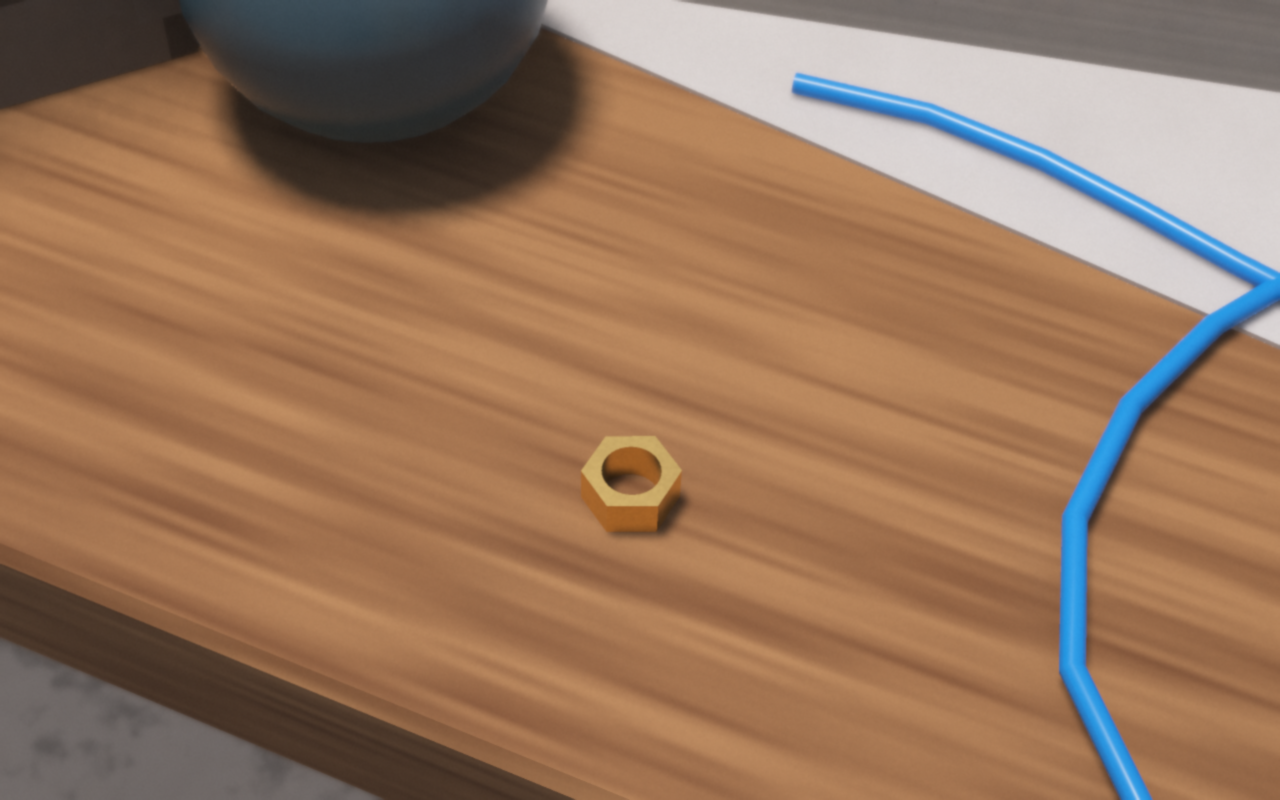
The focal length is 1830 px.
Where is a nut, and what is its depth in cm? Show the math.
Pixel: (634, 462)
Edge pixels: (581, 484), (680, 484)
Size in pixels = 680 − 581 = 99 px
Physical size ≈ 1.4 cm
Depth = focal length × physical size / size in pixels = 1830 × 1.4 / 99 = 25.9 cm
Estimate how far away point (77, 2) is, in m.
0.315
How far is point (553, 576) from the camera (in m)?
0.265
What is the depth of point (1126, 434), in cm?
27.9
